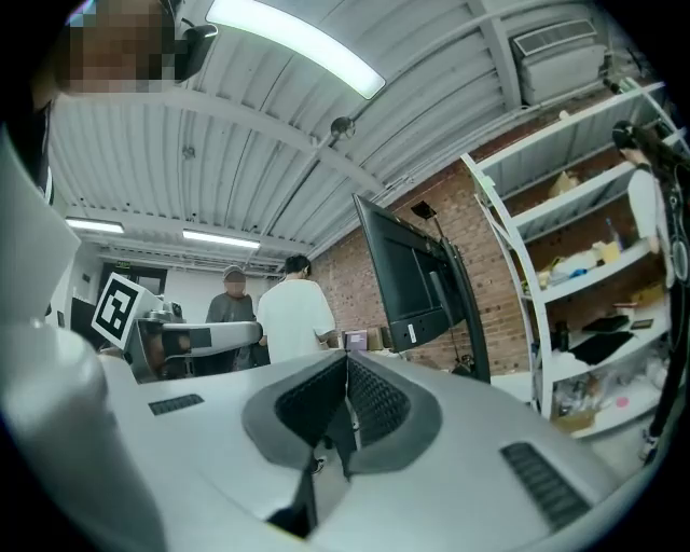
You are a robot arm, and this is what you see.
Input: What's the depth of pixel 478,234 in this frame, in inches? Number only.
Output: 49
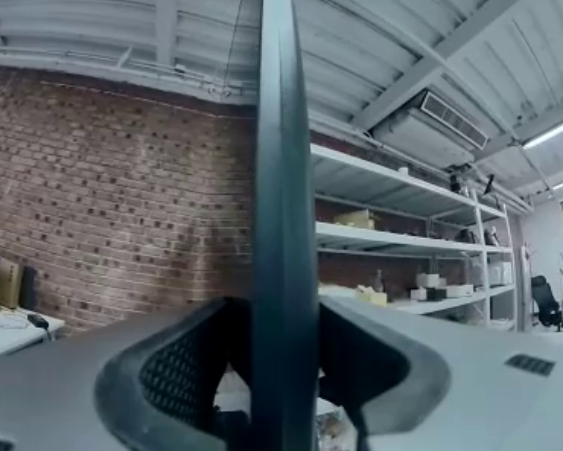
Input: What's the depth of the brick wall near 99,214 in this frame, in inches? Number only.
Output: 48
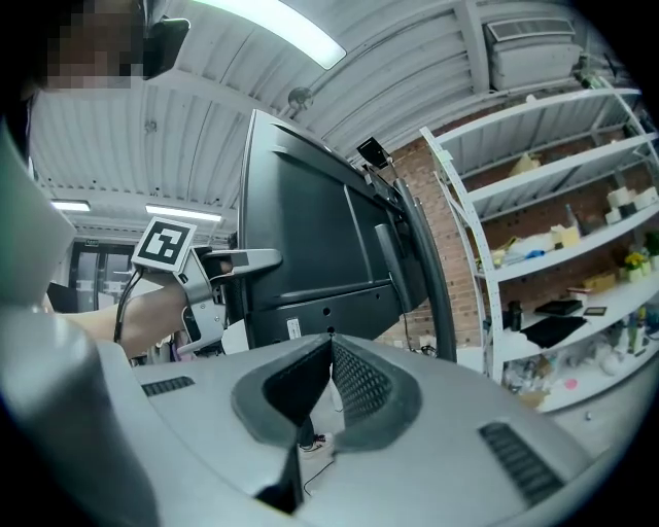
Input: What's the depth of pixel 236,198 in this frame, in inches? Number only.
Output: 93
